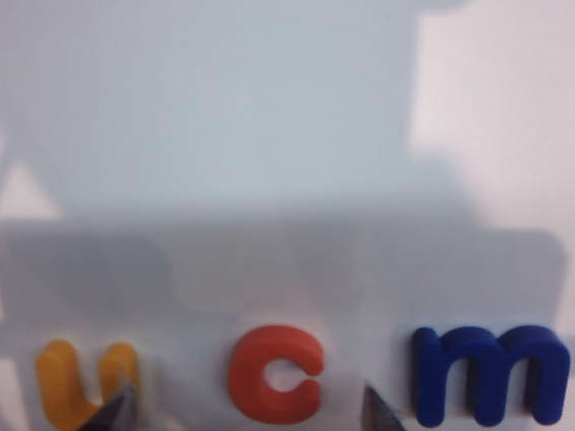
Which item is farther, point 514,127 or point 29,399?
point 29,399

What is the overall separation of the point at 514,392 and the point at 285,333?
0.184 ft

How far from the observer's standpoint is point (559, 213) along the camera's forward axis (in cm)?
9.6

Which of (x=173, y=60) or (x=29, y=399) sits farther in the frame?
(x=29, y=399)

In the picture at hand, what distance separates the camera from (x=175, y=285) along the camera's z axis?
10.5 cm

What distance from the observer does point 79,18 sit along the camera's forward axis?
0.087 metres

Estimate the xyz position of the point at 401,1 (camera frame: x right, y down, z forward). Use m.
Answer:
(0.021, -0.039, 0.084)

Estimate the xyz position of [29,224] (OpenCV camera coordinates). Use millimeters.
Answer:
(-56, 2, 101)

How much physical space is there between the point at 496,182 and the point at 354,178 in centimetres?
2.9

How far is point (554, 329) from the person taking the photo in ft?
0.341

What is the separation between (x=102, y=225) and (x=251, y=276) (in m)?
0.034

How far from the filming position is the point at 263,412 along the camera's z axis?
0.360 ft

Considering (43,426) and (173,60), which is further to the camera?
(43,426)

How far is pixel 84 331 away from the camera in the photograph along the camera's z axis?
0.359 ft

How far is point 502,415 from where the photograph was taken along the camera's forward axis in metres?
0.106

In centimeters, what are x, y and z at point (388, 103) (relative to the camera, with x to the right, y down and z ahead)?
(2.0, -2.2, 9.0)

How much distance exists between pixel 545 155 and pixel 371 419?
0.205 ft

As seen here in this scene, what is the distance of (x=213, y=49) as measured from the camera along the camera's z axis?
8.8cm

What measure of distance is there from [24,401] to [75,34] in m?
0.090

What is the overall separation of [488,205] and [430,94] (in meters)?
0.026

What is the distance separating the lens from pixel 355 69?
88 millimetres
